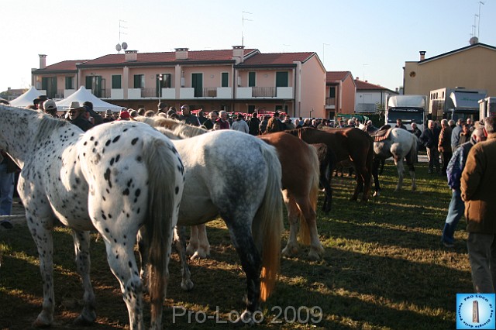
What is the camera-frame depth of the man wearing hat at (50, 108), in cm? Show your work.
Edges: (51, 99), (51, 115)
Actual size parallel to the image plane ≈ 27.1 cm
Apparent size = 115 - 99 = 16 px
Focal length ≈ 450 px
Depth = focal length · actual size / apparent size = 450 · 27.1 / 16 = 762.2 cm
